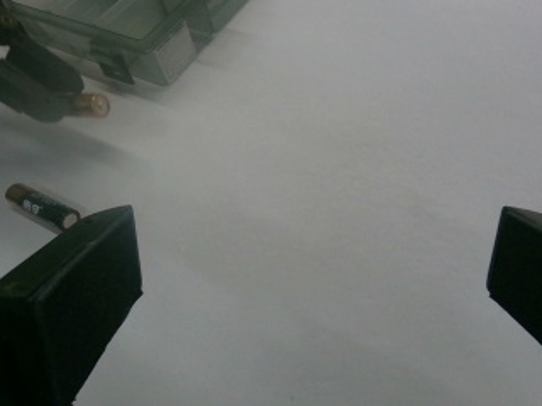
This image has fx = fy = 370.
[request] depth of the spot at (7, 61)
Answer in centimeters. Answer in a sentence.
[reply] The depth of the spot at (7, 61) is 20.2 cm.
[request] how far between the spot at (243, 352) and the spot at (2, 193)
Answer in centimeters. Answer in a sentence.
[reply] A straight line from the spot at (243, 352) to the spot at (2, 193) would be 19.2 cm long.
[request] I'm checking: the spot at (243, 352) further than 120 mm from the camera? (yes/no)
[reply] yes
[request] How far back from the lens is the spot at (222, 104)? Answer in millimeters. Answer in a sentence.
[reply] Relative to the camera, the spot at (222, 104) sits at a depth of 253 mm.
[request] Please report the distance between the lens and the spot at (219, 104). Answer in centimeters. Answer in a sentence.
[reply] The distance from the camera to the spot at (219, 104) is 25.3 cm.
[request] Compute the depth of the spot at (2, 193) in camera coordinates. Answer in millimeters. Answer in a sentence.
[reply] The estimated depth of the spot at (2, 193) from the camera is 240 mm.
